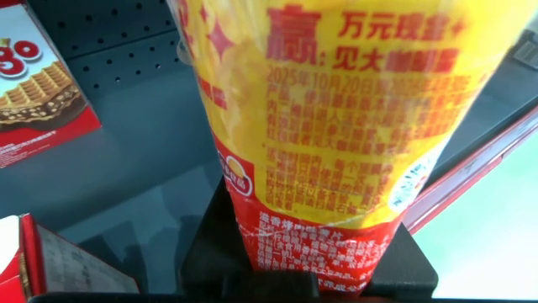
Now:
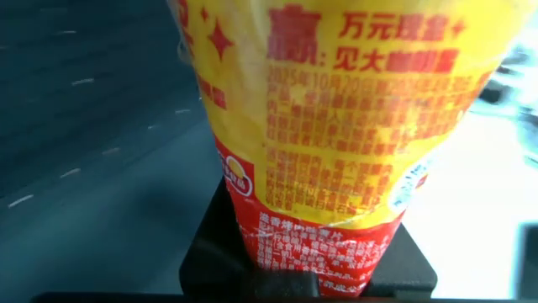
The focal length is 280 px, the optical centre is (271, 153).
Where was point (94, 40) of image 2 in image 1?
out of view
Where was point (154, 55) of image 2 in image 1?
out of view
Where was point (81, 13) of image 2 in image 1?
out of view
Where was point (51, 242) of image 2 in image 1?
[168, 92]
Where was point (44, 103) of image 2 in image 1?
out of view
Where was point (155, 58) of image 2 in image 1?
out of view
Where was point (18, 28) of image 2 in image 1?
out of view
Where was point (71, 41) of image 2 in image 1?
out of view
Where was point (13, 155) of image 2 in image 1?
out of view
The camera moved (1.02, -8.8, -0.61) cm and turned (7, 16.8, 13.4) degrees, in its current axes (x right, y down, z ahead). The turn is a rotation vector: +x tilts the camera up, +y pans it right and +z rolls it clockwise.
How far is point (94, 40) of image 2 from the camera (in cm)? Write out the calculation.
In image 1: out of view, so can't triangulate
Depth: about 25.7 cm
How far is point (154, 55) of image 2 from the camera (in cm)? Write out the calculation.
In image 1: out of view, so can't triangulate
Depth: about 32.4 cm
